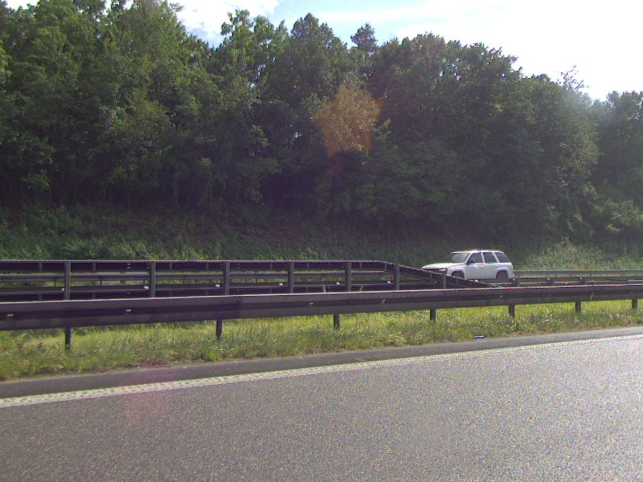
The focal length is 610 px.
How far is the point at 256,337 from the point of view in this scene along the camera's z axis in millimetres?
7989

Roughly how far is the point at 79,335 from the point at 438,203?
4191 cm

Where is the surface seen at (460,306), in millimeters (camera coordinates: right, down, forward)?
(2674, 1224, 12171)

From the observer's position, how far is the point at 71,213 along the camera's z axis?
111 ft

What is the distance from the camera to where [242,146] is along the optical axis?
1768 inches

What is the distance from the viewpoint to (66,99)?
3510cm

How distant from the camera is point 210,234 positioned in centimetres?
3633

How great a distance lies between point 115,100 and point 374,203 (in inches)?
771

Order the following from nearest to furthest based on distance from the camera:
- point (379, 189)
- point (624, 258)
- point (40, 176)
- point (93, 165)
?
point (40, 176)
point (93, 165)
point (379, 189)
point (624, 258)

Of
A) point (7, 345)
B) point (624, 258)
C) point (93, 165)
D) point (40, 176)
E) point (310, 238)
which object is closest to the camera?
point (7, 345)

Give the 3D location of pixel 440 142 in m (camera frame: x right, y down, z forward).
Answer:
(9.33, -7.47, 49.14)

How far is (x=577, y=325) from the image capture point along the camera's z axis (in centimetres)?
1111

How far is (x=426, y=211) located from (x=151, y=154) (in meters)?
24.8

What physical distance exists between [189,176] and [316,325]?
103 ft

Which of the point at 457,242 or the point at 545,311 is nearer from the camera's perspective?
the point at 545,311

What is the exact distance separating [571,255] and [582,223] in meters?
8.65

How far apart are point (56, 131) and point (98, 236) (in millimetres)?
6782

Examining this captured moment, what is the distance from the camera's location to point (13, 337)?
7.25 metres

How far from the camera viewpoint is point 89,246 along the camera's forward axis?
3082 centimetres

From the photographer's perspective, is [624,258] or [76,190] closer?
[76,190]

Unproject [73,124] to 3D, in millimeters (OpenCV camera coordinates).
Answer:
(-14112, -6366, 33841)

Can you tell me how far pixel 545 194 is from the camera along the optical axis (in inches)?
2195

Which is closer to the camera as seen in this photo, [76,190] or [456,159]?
[76,190]
